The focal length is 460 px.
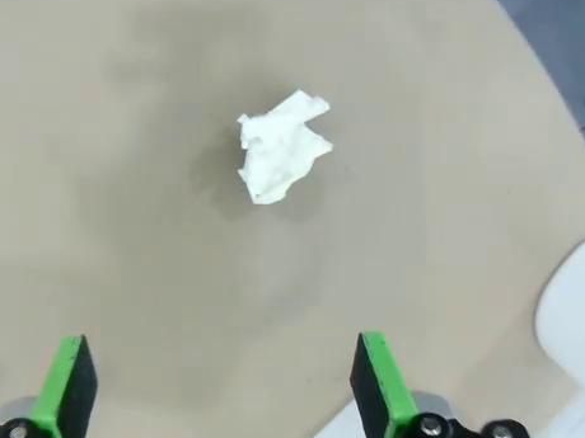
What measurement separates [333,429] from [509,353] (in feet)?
0.61

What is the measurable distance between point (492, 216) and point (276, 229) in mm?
179

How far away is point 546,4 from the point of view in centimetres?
127.1

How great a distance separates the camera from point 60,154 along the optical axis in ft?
0.89

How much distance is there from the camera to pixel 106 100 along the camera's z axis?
0.27 meters

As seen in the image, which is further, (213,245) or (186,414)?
(186,414)

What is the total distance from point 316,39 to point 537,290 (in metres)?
0.30

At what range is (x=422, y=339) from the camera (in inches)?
14.75

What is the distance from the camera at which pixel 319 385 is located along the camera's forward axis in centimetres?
36.5

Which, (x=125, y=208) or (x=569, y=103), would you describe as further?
(x=569, y=103)

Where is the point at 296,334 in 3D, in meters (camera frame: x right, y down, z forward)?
(0.004, 0.088, 0.346)

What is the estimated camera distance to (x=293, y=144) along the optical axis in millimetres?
283

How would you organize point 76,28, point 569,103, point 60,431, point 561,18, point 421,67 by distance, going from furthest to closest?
point 569,103
point 561,18
point 421,67
point 76,28
point 60,431

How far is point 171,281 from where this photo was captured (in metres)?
0.31

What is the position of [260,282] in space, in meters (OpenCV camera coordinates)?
(-0.023, 0.045, 0.327)

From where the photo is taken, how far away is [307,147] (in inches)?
11.20

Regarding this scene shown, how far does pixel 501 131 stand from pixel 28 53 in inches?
13.51

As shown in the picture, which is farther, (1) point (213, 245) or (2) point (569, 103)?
(2) point (569, 103)

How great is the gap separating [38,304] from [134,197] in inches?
4.31

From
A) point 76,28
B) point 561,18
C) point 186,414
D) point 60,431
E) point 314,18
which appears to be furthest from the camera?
point 561,18

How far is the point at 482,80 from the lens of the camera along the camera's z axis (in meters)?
0.32

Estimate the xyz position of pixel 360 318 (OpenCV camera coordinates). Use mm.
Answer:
(54, 77, 354)

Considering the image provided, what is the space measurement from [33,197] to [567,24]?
1666 mm
